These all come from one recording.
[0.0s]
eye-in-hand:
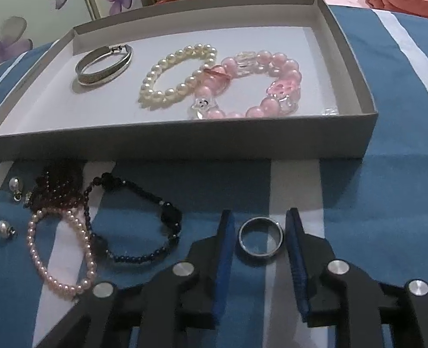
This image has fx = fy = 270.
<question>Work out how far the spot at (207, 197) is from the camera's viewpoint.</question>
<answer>146 mm</answer>
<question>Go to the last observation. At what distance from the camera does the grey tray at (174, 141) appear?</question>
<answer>146 mm</answer>
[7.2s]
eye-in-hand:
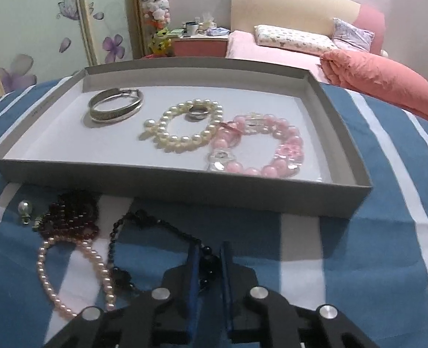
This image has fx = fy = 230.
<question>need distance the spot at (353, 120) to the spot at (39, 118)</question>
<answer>387 mm</answer>
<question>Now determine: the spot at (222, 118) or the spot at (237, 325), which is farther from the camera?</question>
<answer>The spot at (222, 118)</answer>
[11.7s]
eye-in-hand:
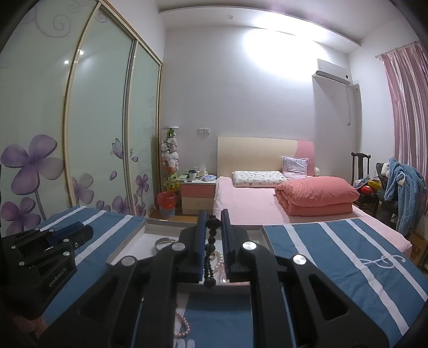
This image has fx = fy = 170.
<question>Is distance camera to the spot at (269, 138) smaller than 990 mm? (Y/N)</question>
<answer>N</answer>
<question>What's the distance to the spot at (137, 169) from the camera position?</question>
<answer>1759 mm</answer>
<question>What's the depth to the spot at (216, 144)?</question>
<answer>2316 mm</answer>
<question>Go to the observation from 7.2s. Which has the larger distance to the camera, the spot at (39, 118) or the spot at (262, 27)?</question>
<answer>The spot at (262, 27)</answer>
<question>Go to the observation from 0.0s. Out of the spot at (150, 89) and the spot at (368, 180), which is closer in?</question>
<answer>The spot at (368, 180)</answer>
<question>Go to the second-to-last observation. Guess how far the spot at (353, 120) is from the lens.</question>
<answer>241 mm</answer>
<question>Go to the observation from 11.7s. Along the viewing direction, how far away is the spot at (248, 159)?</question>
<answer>2253 mm</answer>
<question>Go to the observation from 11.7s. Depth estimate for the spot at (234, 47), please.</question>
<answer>2019 mm</answer>
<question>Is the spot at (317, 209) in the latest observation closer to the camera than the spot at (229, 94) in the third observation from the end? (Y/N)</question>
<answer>N</answer>
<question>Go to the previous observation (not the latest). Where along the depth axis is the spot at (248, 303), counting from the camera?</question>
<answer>71 mm</answer>
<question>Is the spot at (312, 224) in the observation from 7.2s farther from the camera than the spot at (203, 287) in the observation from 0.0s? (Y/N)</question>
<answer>Y</answer>
